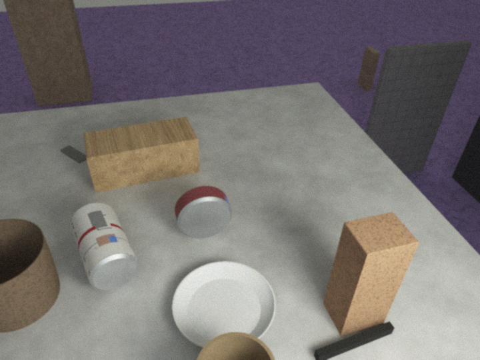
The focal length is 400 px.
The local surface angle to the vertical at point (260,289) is 52°.
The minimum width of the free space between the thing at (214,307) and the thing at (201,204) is 6.2 cm.
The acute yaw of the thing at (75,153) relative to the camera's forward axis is 53°.
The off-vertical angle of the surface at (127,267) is 0°.
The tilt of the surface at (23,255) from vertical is 4°.
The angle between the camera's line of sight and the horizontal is 39°.
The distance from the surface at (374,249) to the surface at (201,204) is 26.1 cm.
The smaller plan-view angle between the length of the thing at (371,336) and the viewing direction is 68°.
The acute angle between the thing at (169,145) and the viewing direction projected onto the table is 69°.
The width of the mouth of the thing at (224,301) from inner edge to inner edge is 13.1 cm.
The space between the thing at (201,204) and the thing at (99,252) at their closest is 7.4 cm.
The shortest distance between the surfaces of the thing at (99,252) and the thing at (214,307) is 6.3 cm.
